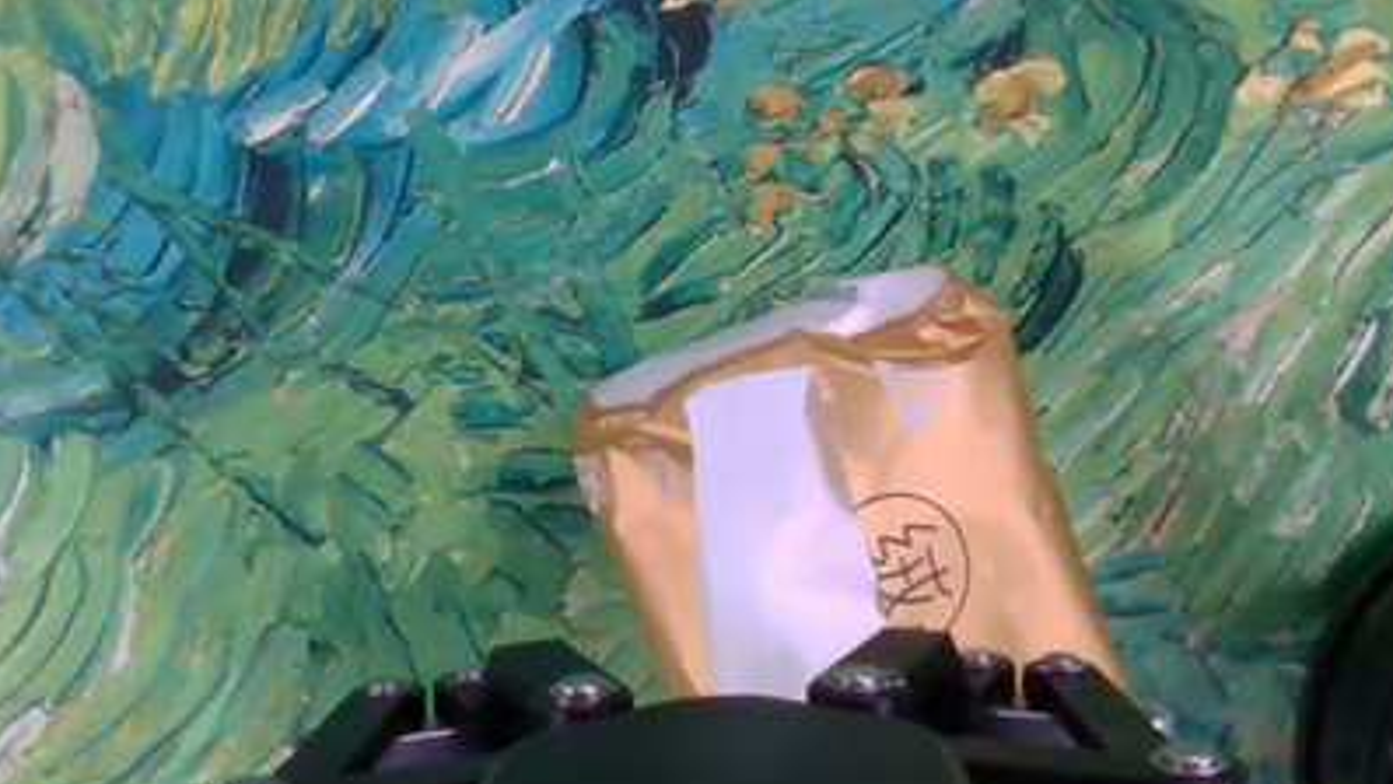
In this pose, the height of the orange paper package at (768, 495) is 0.088 m.
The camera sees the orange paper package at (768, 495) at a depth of 0.302 m.
